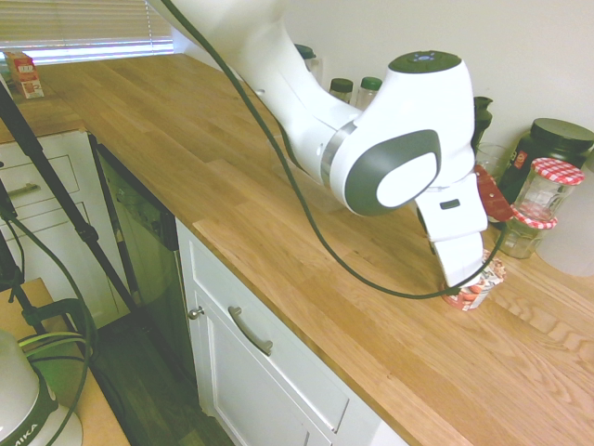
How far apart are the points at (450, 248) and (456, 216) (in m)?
0.037
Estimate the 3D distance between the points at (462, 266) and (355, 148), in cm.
19.1
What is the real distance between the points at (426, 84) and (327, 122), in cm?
10.8
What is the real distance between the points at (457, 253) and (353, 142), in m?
0.176
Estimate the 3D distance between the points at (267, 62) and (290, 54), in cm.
2.7
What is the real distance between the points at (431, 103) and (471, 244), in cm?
16.4
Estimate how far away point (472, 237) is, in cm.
40.4
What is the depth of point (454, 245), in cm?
40.7
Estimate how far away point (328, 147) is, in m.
0.376
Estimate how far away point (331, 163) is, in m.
0.367
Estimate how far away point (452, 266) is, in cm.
41.5
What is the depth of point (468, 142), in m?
0.380
